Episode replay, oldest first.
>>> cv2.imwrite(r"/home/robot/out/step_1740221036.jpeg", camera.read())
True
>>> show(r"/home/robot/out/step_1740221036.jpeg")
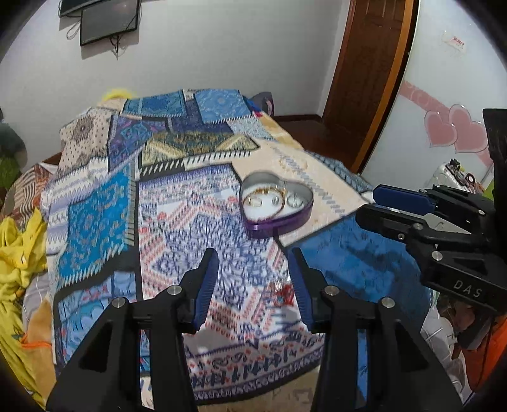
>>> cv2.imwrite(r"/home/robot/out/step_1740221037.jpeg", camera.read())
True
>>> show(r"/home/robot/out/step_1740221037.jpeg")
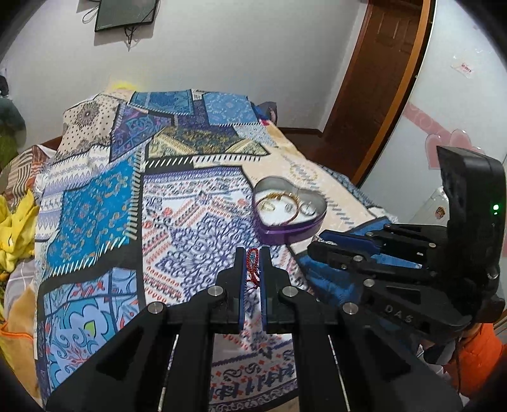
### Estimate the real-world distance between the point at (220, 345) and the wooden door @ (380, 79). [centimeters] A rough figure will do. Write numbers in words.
two hundred nine centimetres

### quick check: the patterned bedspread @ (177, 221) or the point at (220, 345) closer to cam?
the point at (220, 345)

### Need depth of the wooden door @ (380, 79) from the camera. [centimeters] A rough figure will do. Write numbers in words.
one hundred twenty-five centimetres

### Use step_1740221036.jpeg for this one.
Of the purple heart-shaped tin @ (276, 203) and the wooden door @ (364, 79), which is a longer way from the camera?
the wooden door

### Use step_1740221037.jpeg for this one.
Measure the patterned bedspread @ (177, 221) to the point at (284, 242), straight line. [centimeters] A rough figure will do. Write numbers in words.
thirteen centimetres

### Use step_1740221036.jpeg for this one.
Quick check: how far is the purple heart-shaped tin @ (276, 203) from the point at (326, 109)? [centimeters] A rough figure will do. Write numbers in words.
two hundred fourteen centimetres

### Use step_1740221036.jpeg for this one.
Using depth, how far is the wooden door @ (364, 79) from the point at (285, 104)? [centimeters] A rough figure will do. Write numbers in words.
eighty-seven centimetres

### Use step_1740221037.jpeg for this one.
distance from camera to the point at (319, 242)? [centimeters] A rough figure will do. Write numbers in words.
sixteen centimetres

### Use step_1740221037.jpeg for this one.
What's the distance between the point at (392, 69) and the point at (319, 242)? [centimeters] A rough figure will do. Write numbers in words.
one hundred ninety-seven centimetres

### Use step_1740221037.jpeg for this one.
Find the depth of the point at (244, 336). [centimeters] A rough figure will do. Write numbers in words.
thirteen centimetres

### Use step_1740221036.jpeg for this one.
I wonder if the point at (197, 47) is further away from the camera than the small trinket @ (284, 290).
yep

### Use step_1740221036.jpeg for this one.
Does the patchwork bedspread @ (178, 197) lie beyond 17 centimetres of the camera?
yep

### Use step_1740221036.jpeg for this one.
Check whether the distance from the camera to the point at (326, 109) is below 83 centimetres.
nope

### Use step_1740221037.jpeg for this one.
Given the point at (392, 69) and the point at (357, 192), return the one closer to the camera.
the point at (357, 192)

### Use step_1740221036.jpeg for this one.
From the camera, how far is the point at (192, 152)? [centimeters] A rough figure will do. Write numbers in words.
thirty-four centimetres

